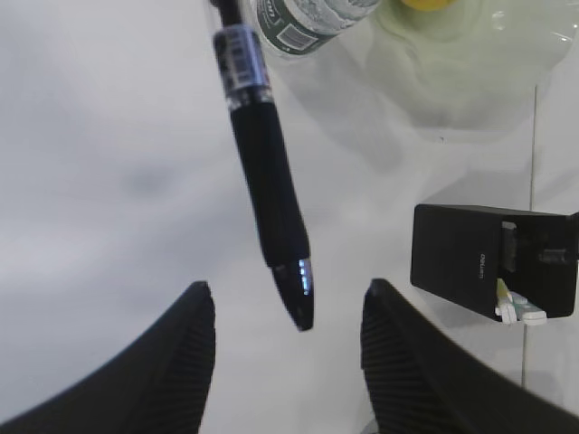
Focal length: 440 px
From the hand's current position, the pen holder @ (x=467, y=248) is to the right.
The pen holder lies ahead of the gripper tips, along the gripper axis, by 0.188 m.
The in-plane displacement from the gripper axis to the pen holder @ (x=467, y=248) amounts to 0.139 m to the right and 0.099 m down.
